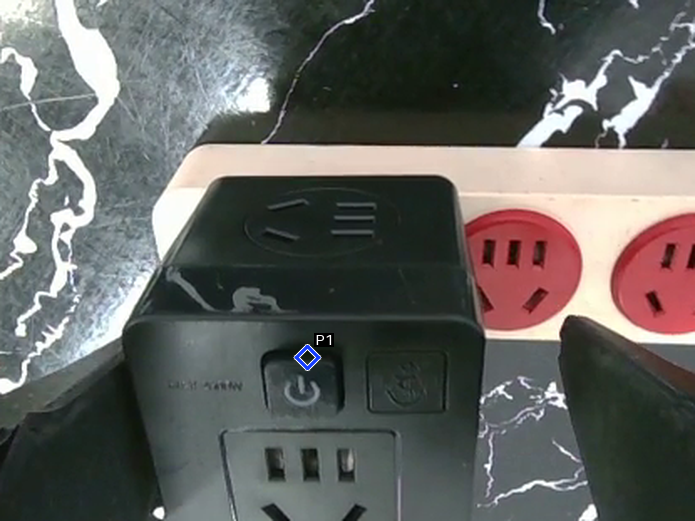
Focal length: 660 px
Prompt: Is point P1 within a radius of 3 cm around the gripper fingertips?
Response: no

